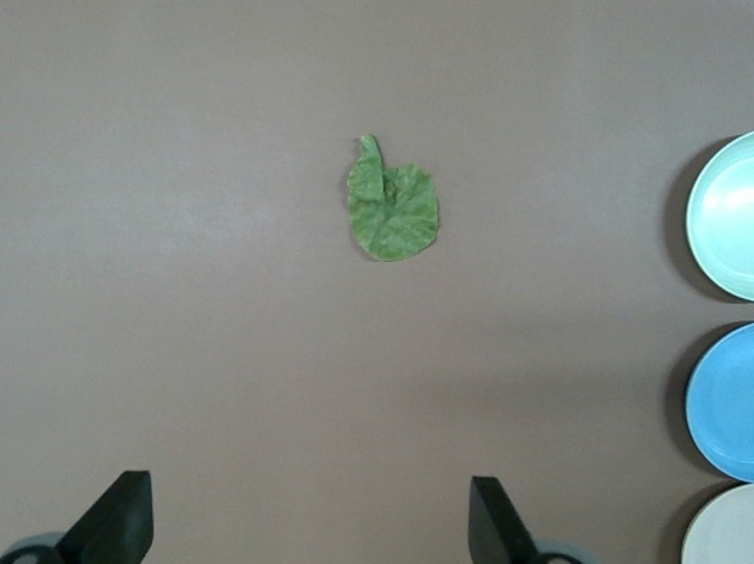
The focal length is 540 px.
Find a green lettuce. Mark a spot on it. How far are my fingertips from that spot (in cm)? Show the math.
Where the fingertips would meet: pixel (311, 502), depth ≈ 16.4 cm
Green lettuce: pixel (392, 206), depth ≈ 64.0 cm
Forward = object depth − fingertip depth = 64.0 − 16.4 = 47.6 cm
Right of the fingertips ≈ 6.5 cm
Down from the fingertips ≈ -17.1 cm
Distance = √(forward² + right² + down²) = √(47.6² + 6.5² + (-17.1)²) = 51.0 cm
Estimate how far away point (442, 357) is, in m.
0.659
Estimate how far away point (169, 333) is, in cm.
66.4
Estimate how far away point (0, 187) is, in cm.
65.4
